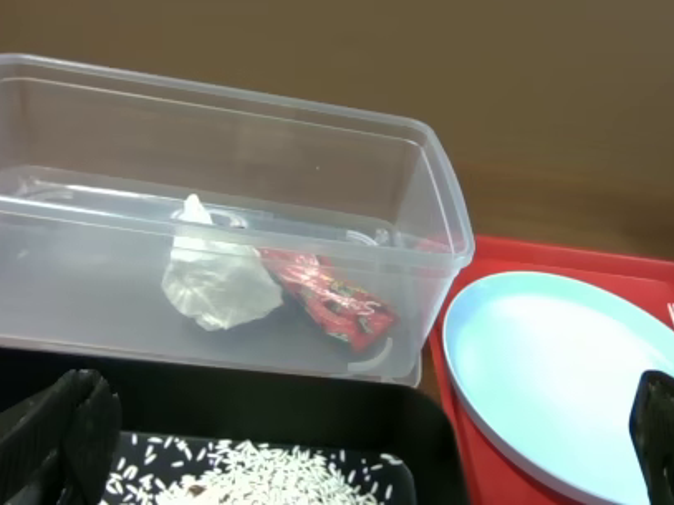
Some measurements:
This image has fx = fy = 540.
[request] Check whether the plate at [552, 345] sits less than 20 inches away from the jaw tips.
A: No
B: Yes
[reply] B: Yes
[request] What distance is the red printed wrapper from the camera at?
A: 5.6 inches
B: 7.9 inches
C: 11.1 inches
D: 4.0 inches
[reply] C: 11.1 inches
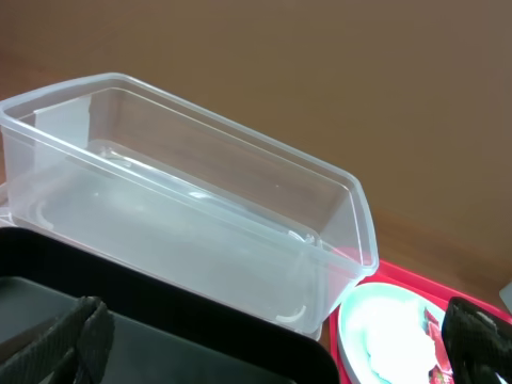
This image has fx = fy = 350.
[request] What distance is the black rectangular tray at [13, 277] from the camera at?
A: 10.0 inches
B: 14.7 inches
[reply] A: 10.0 inches
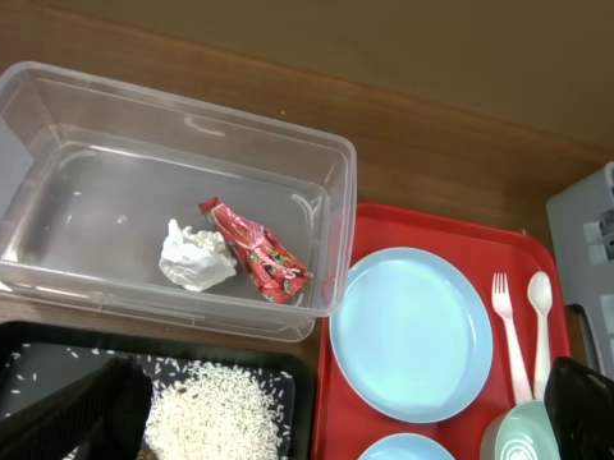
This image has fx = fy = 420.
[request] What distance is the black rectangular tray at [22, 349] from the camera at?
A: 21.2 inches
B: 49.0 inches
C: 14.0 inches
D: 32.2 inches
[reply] C: 14.0 inches
